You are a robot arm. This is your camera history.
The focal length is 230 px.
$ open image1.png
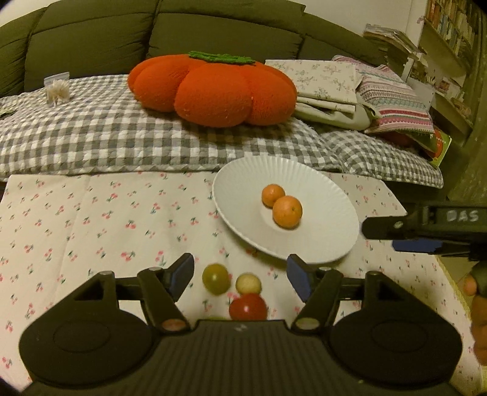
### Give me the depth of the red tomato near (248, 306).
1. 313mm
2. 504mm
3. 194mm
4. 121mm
3. 194mm

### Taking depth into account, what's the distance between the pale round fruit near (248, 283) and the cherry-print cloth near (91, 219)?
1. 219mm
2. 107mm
1. 219mm

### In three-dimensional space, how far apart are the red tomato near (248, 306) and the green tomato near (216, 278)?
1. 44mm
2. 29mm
1. 44mm

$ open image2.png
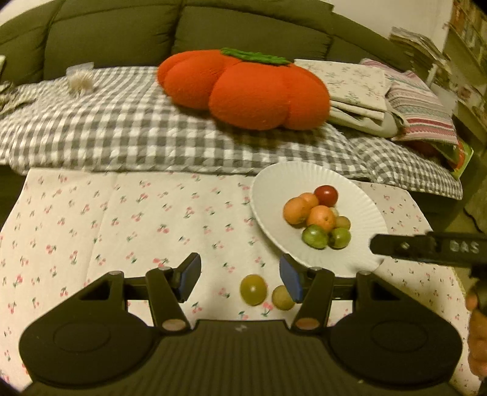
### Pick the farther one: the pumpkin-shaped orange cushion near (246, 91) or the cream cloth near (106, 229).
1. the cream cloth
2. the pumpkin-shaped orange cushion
2. the pumpkin-shaped orange cushion

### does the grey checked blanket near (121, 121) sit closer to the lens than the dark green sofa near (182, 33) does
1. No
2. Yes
2. Yes

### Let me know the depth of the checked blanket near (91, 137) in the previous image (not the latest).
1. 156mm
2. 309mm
2. 309mm

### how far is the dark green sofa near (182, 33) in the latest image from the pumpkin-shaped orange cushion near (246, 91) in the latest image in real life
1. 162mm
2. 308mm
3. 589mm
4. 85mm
3. 589mm

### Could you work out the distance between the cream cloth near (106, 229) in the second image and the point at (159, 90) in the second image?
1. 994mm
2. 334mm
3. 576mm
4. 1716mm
2. 334mm

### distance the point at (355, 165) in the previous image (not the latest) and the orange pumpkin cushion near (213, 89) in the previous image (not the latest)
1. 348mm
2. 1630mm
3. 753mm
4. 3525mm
1. 348mm

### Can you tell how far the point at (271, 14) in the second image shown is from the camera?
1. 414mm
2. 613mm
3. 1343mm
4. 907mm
2. 613mm

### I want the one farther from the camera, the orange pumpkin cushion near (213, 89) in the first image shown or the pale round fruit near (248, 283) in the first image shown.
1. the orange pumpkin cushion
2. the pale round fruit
1. the orange pumpkin cushion

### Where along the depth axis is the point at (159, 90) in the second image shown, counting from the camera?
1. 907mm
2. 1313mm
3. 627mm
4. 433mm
4. 433mm

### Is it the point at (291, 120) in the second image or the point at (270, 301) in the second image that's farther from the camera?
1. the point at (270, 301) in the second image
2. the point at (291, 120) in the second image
2. the point at (291, 120) in the second image

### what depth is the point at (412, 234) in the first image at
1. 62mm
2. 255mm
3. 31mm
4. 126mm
4. 126mm

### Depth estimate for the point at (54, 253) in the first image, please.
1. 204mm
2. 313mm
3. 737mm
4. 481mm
1. 204mm

